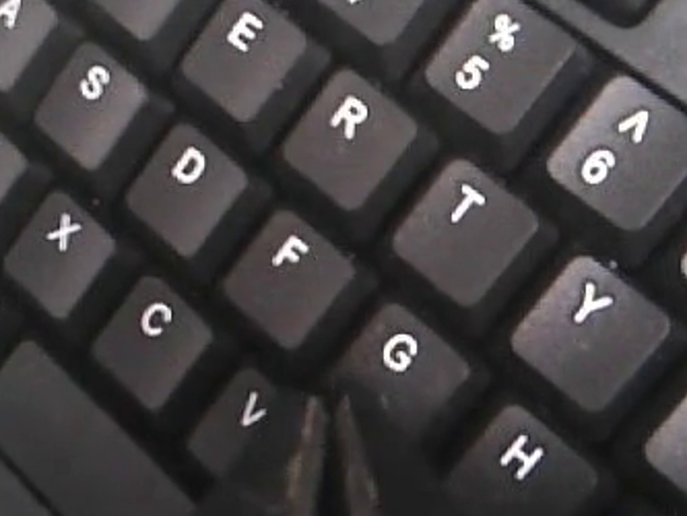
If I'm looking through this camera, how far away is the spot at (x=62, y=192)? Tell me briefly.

Somewhere near 0.145 metres.

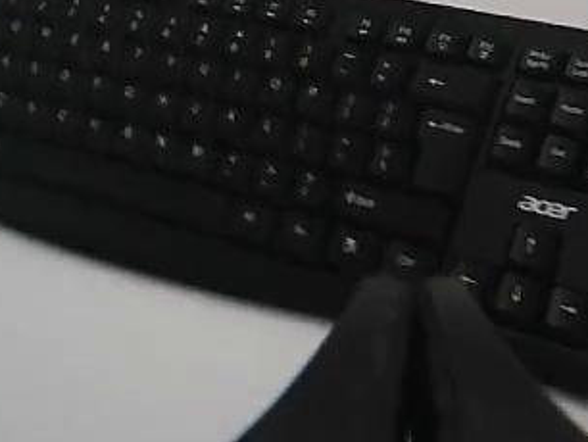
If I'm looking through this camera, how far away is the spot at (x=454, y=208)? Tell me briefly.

Somewhere near 0.372 metres.

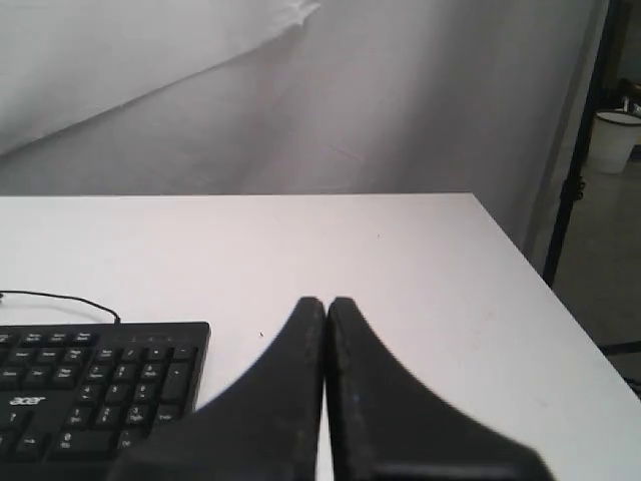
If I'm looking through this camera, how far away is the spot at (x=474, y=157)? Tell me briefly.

Somewhere near 0.928 metres.

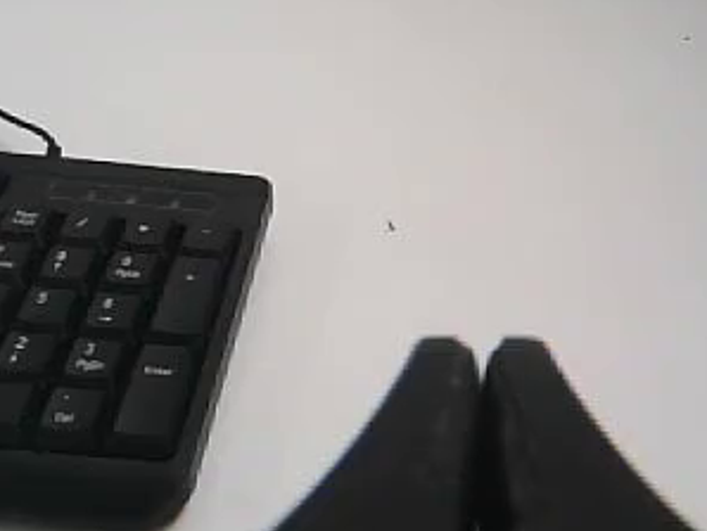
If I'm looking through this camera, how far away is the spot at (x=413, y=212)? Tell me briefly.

Somewhere near 0.440 metres.

